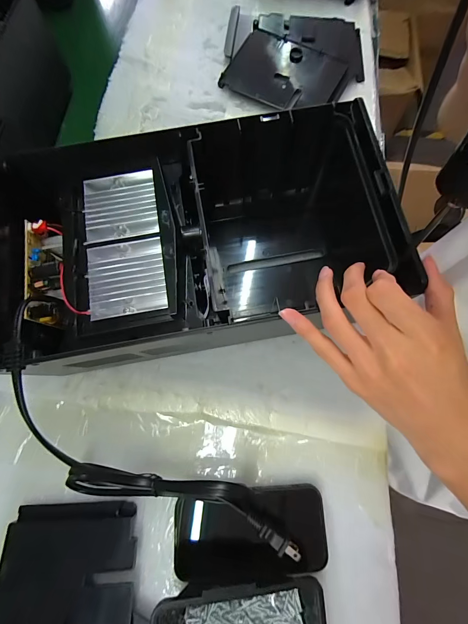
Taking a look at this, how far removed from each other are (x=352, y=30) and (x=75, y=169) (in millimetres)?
566

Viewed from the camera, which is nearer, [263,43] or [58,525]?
[58,525]

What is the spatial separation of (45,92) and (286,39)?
39.3cm

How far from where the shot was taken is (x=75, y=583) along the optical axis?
0.289m

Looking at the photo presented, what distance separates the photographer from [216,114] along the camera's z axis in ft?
1.469

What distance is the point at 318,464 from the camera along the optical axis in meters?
0.317

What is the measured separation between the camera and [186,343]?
30.2 centimetres

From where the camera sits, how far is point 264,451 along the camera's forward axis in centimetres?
32.3

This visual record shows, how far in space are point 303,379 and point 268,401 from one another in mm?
48

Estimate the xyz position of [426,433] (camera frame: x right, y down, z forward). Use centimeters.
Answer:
(13.7, 8.6, 20.4)

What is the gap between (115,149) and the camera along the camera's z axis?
10.69 inches

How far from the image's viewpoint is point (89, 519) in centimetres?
30.9

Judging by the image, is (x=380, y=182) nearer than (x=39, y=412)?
Yes

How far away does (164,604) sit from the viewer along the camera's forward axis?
0.245 metres

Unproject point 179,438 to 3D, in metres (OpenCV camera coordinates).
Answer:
(-0.059, 0.140, 0.330)

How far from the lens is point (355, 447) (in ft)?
1.030

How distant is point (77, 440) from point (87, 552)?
10.4 cm

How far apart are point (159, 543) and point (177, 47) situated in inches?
28.57

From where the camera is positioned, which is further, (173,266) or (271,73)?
(271,73)

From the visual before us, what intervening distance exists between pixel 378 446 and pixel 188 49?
67.0 centimetres

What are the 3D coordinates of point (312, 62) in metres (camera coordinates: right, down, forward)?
(0.127, -0.402, 0.453)

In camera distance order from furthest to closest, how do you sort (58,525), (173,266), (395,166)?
(395,166) > (58,525) > (173,266)

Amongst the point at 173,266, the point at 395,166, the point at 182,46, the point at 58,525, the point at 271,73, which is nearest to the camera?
the point at 173,266
